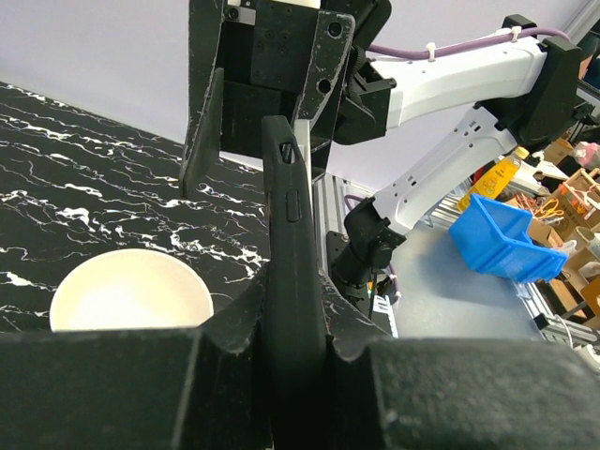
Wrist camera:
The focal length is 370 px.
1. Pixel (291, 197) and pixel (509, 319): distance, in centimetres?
It comes to 80.5 cm.
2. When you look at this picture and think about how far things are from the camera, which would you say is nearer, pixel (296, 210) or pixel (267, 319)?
It's pixel (267, 319).
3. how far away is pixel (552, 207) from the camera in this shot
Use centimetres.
It's roughly 327.2 cm from the lens.
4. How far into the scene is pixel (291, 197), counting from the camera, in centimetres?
Depth: 10.8 cm.
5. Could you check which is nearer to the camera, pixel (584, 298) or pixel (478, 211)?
Going with pixel (478, 211).
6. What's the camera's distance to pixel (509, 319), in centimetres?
Looks like 75.5 cm.
